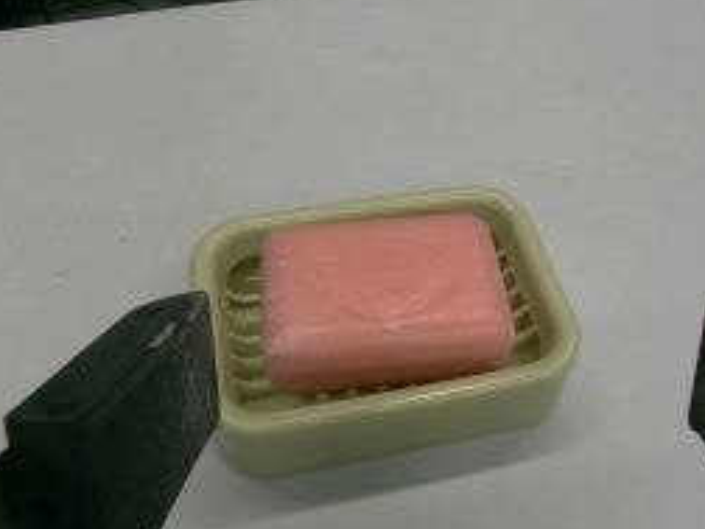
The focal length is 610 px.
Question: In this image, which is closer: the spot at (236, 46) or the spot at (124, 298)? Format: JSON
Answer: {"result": "spot at (124, 298)"}

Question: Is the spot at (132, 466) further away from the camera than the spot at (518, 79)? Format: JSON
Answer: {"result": false}

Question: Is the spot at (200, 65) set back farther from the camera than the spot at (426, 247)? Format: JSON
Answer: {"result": true}

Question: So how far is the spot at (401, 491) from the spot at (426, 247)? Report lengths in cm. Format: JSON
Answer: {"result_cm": 7.9}

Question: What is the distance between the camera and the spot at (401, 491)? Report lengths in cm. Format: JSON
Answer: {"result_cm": 19.3}

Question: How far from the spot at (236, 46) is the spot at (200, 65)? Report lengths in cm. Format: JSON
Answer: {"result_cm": 2.4}

